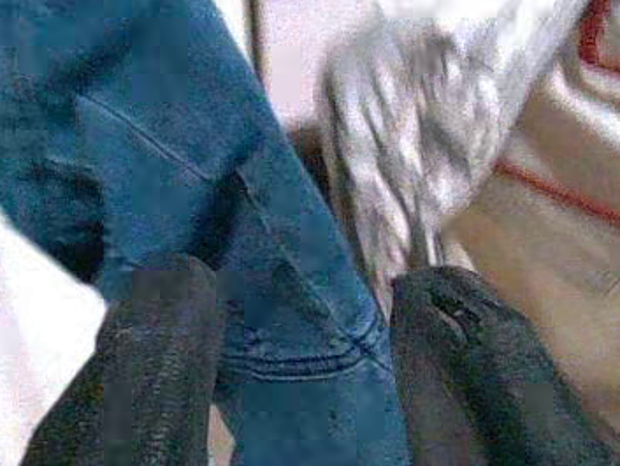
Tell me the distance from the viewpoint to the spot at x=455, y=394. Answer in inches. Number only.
2.9
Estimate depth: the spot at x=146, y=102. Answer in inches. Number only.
10.6
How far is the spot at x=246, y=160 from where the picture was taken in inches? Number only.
10.7
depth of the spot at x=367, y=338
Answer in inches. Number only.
12.3
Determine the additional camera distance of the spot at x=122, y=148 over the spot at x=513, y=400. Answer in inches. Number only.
8.2
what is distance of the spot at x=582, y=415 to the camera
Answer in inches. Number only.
2.6
